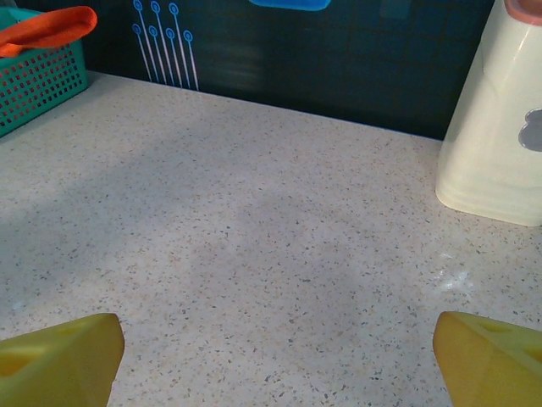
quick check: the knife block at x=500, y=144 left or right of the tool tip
right
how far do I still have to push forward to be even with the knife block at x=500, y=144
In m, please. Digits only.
0.230
